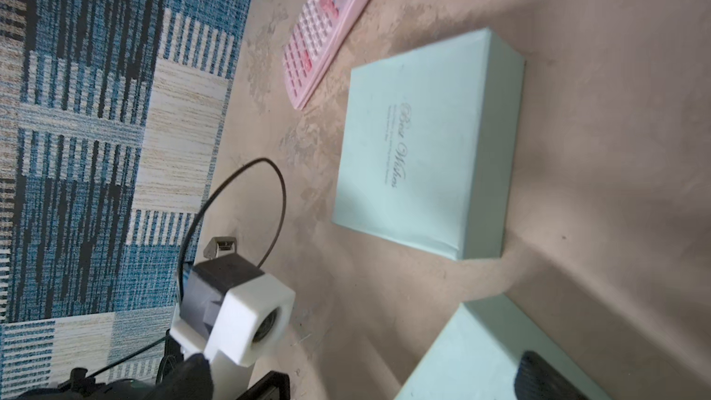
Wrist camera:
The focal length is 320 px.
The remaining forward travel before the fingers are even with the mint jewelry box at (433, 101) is 3 inches.
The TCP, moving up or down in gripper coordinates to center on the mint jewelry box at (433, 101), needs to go 2 inches up.
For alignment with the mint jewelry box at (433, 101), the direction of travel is right.
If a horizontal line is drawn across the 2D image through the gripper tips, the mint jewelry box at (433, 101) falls above it.
